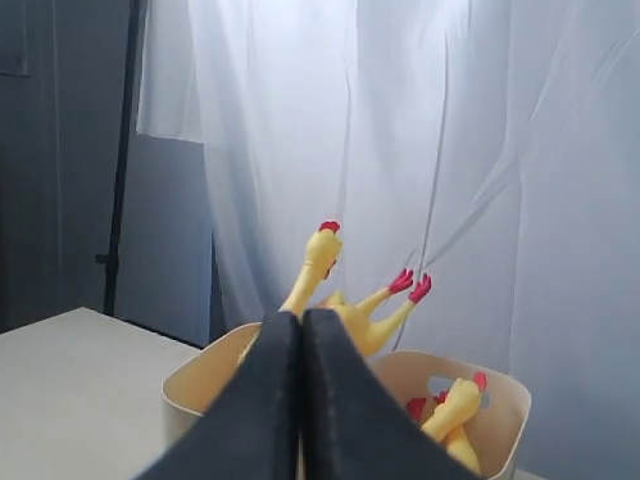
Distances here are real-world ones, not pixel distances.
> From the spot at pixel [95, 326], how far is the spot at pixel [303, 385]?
approx 1174 mm
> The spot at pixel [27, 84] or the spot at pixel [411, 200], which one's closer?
The spot at pixel [411, 200] is closest.
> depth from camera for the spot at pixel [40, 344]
Maybe 1106 mm.
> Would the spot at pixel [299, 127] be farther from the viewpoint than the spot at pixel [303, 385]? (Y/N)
Y
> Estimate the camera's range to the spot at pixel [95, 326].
Depth: 1187 mm.
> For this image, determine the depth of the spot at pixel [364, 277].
Approximately 1111 mm.
